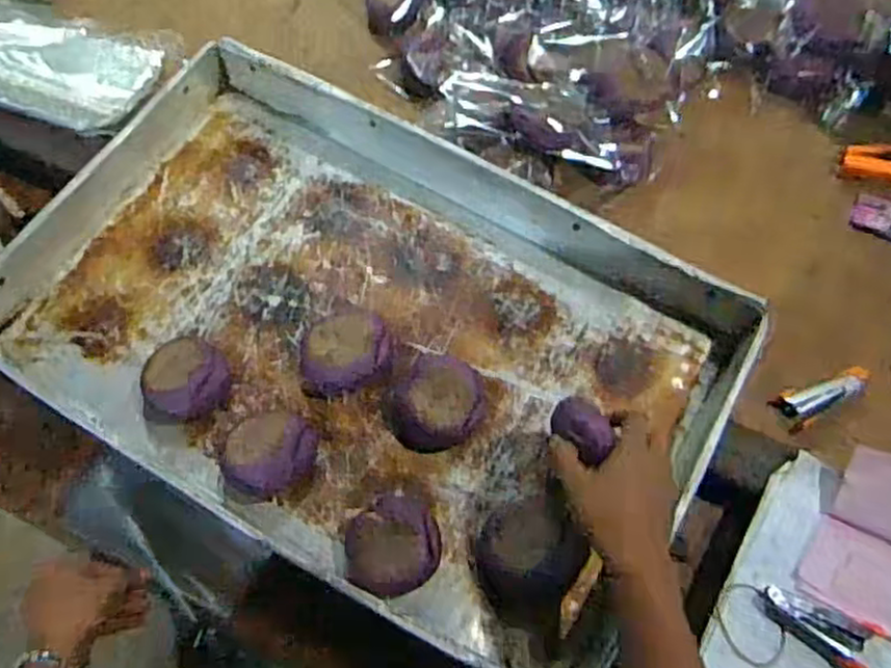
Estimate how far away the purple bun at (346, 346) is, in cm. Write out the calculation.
Edge pixels: (299, 352), (391, 352)
Physical span ≈ 8.7 cm
Apparent span = 391 - 299 = 92 px
Focal length ≈ 740 px
Distance = focal length · physical span / apparent span = 740 · 8.7 / 92 = 70.0 cm
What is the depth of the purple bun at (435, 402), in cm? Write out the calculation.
Edge pixels: (385, 402), (486, 402)
Physical span ≈ 9.2 cm
Apparent span = 486 - 385 = 101 px
Distance = focal length · physical span / apparent span = 740 · 9.2 / 101 = 67.4 cm
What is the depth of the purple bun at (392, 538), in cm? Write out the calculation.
Edge pixels: (392, 490), (392, 599)
Physical span ≈ 9.1 cm
Apparent span = 599 - 490 = 109 px
Distance = focal length · physical span / apparent span = 740 · 9.1 / 109 = 61.8 cm
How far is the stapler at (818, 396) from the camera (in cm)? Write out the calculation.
Edge pixels: (782, 417), (862, 367)
Physical span ≈ 9.5 cm
Apparent span = √((862 - 782)² + (417 - 367)²) = 94 px
Distance = focal length · physical span / apparent span = 740 · 9.5 / 94 = 74.8 cm
